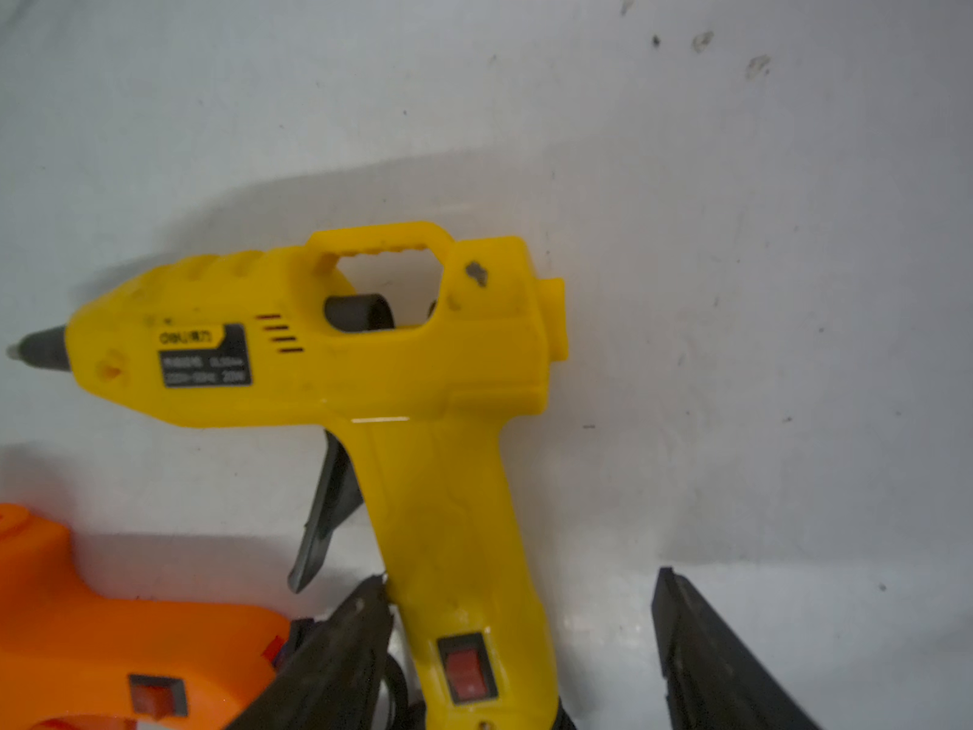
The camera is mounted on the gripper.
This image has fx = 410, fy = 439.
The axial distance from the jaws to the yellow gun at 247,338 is 8 millimeters.
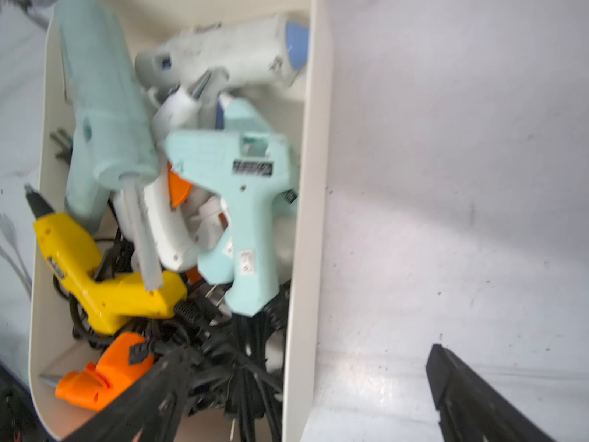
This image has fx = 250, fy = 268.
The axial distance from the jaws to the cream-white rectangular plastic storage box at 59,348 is 98 millimeters.
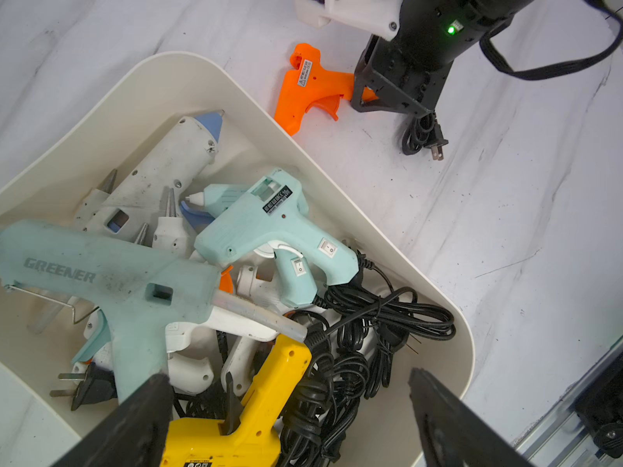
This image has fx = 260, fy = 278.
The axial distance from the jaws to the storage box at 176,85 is 200 millimeters.
